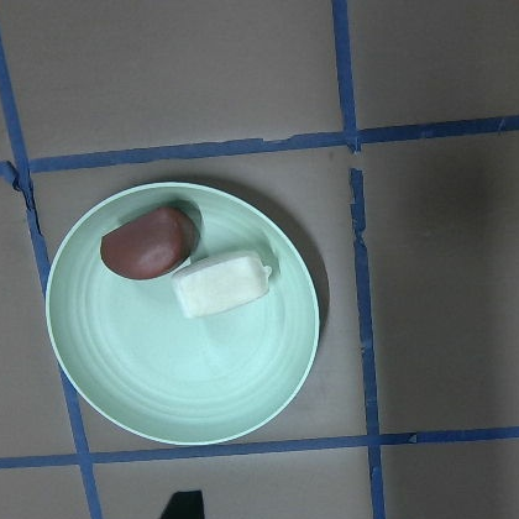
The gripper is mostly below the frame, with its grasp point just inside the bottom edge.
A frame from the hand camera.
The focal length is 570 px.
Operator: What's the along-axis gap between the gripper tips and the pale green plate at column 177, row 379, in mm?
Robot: 287 mm
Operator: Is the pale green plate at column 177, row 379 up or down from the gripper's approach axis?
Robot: down
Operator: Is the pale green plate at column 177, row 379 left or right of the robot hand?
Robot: left
